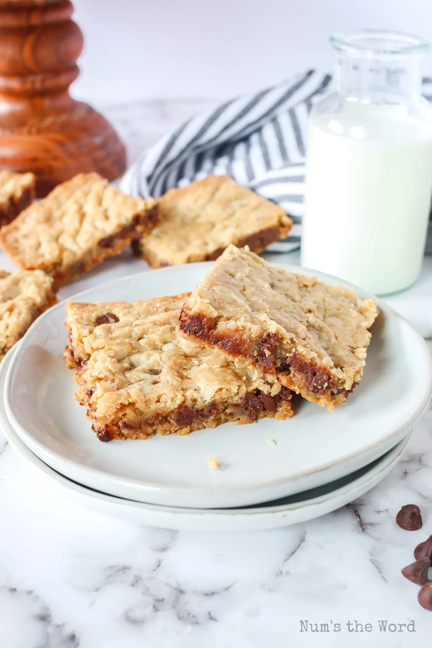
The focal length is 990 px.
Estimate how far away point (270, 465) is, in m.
0.402
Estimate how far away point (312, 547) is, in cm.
38.8
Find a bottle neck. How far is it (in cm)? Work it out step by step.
Location: (379, 77)
Edge pixels: (337, 74), (421, 80)
Apparent span = sqrt((421 - 337)**2 + (80 - 74)**2) = 84 px
Physical span ~ 4.4 cm
Depth = focal length * physical span / apparent span = 990 * 4.4 / 84 = 51.9 cm
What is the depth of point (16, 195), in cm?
61.5
